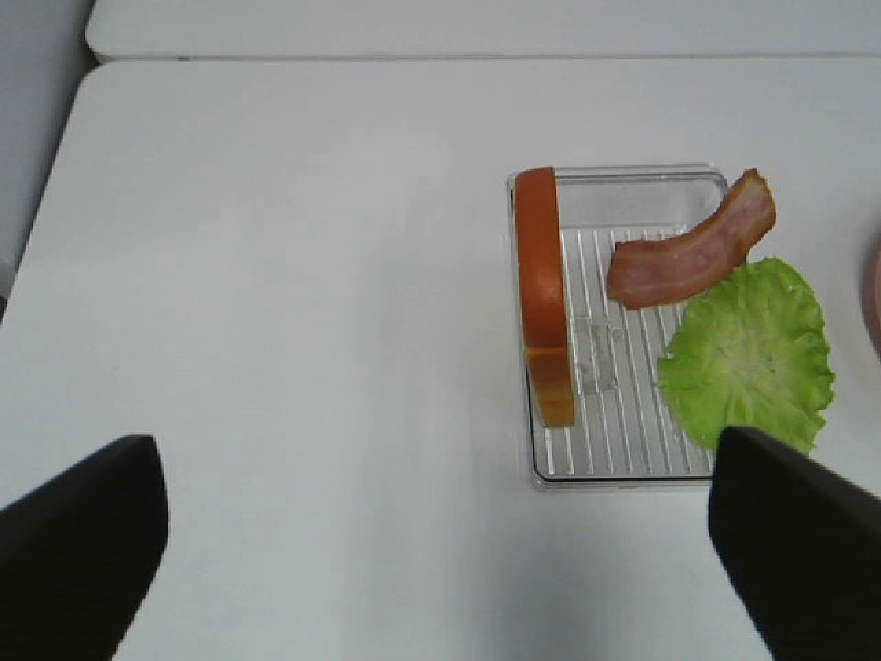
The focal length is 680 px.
Are my jaws positioned on the right of the lettuce?
[A] Yes
[B] No
-> [B] No
The camera is staying still. Which way should the bacon strip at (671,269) move so it's centred from side to side in the photo?
[A] right
[B] left
-> [B] left
